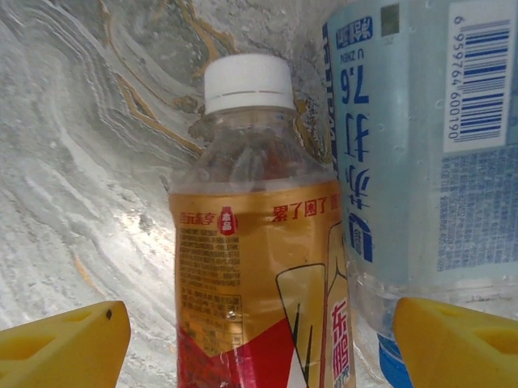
<question>how far away is the white cap from the camera in this shot
(in m)</question>
<answer>0.096 meters</answer>
<question>What's the actual width across the white cap in m?</question>
<answer>0.016 meters</answer>
<question>What's the overall length of the white cap in m?</question>
<answer>0.028 meters</answer>
